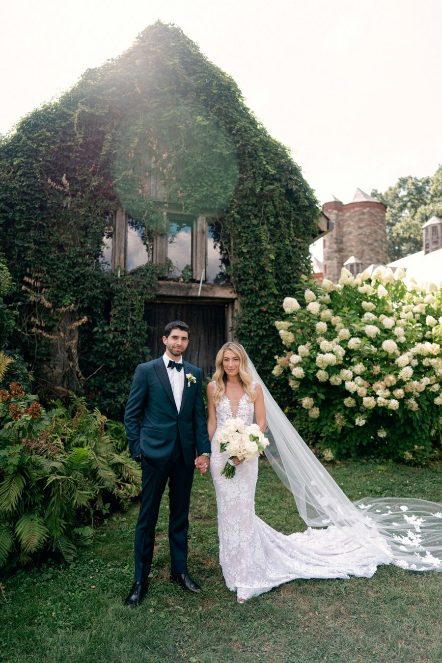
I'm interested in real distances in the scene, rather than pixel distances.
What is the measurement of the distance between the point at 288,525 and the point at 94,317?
5067 mm

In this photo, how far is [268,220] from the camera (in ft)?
30.9

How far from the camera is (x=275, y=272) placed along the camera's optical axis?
369 inches

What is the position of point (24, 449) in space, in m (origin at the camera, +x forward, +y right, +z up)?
(4.35, -1.80, -1.09)

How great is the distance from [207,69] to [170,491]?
8.65 m

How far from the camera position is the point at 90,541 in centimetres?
457

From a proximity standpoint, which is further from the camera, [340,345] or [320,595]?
[340,345]

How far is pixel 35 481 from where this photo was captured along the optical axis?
4184mm

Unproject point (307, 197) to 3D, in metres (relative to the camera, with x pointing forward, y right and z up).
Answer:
(9.88, 1.81, 2.80)

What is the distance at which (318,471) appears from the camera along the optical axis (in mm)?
4988

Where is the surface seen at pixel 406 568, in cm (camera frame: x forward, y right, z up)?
(409, 160, -206)

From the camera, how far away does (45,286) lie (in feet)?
26.7

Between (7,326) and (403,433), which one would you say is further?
(403,433)

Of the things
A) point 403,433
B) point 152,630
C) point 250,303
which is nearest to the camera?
point 152,630

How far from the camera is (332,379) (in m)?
7.64

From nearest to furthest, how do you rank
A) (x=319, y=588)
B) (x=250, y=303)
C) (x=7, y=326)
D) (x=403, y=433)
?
1. (x=319, y=588)
2. (x=7, y=326)
3. (x=403, y=433)
4. (x=250, y=303)

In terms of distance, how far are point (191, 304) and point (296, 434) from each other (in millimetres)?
4834

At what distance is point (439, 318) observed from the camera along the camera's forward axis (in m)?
8.04

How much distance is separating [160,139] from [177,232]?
6.03 ft

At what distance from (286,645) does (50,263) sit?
690 cm

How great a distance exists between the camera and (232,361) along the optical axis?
405cm

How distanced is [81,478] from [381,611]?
2959 mm

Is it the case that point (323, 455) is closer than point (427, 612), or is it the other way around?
point (427, 612)
